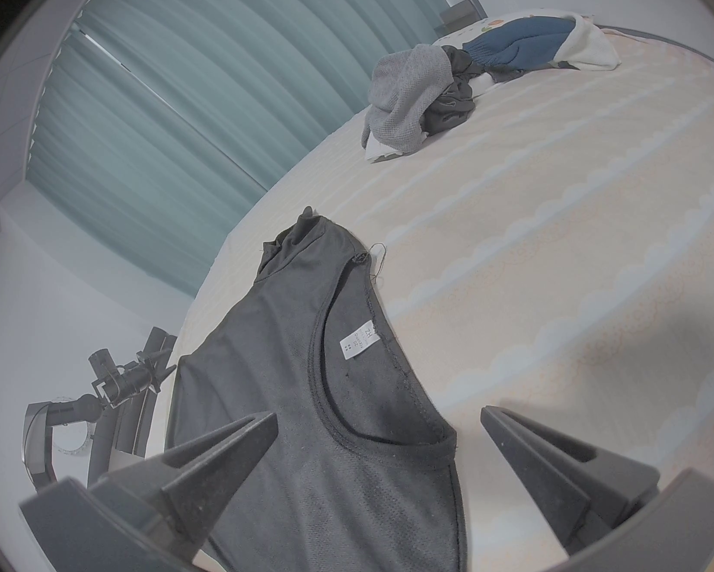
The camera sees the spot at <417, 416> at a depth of 12 centimetres.
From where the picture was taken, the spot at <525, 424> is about 6 centimetres away.
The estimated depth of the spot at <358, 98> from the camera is 117 centimetres.
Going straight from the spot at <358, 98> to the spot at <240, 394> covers 159 centimetres.
